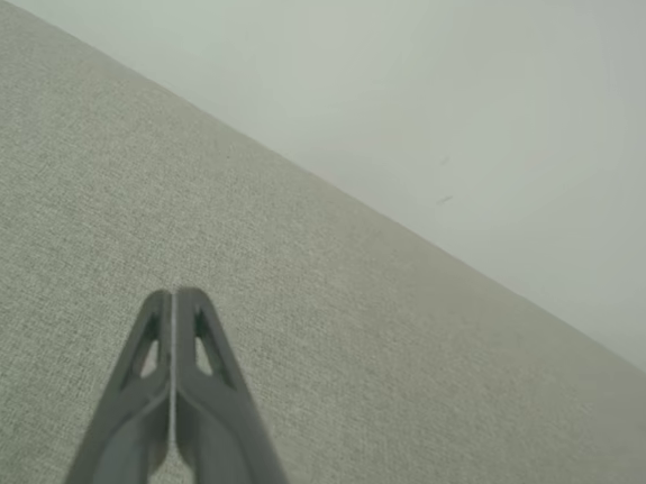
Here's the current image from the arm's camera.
**Question:** How far does the camera sit from point (270, 267)? Measure in centimetres. Tell me briefly.
**Answer:** Around 30.6 cm.

**Question:** Identify whichever of point (176, 9) and point (579, 473) lies farther from the camera. Answer in a sentence.
**Answer:** It's point (176, 9).

**Question:** Need to know the nearer one: point (46, 170) or point (249, 175). Answer in a sentence.
**Answer:** That's point (46, 170).

**Question:** If I'm looking through this camera, how far away is point (226, 143)? Measure in centimetres. Tell me briefly.
**Answer:** About 42.0 cm from the camera.

**Question:** Give me the range from the camera to point (331, 213). Measure in centimetres. Tell me briefly.
**Answer:** Depth: 42.2 cm.

